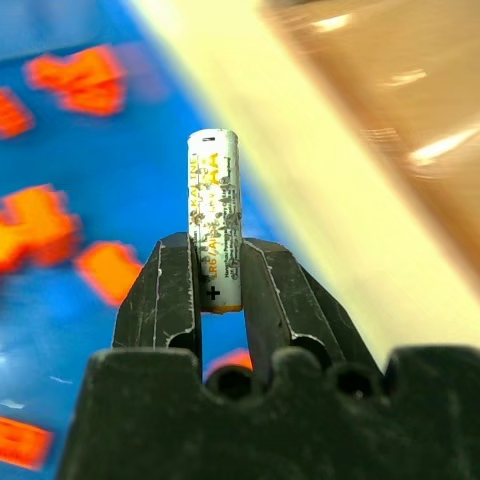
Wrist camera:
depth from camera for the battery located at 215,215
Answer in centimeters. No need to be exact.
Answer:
11 centimeters
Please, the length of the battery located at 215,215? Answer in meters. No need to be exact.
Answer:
0.05 meters
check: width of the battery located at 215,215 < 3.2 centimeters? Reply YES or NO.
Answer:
YES
